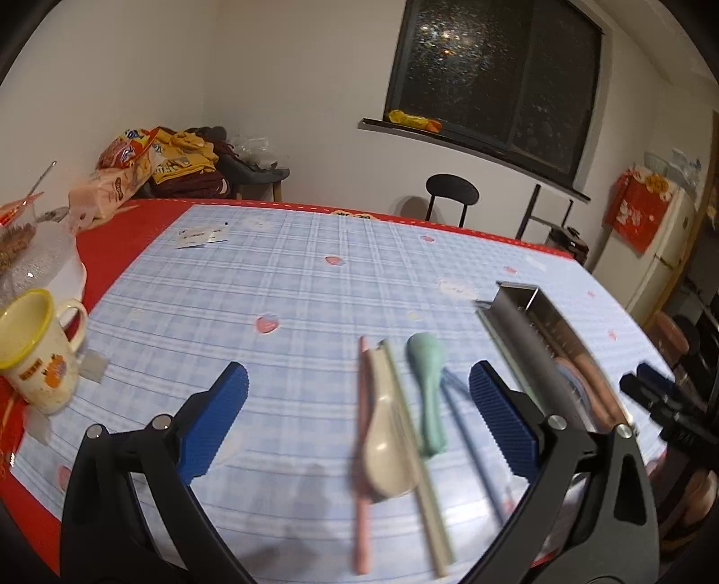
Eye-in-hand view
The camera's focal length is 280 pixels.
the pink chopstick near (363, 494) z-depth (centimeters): 15.7
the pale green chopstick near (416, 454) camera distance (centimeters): 18.8
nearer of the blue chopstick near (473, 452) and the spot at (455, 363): blue chopstick near (473, 452)
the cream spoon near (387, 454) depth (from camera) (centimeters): 17.9
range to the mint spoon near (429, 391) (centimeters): 23.7
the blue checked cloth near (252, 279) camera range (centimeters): 33.7
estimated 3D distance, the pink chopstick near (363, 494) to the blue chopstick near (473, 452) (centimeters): 10.2
